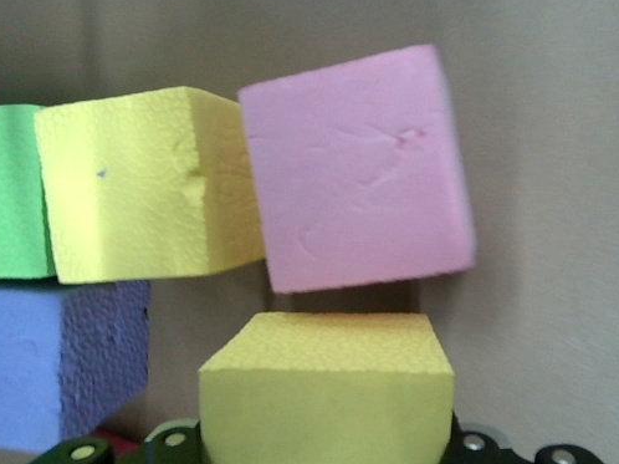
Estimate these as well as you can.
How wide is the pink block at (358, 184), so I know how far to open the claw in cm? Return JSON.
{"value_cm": 5.8}
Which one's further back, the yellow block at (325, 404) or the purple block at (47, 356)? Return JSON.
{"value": "purple block"}
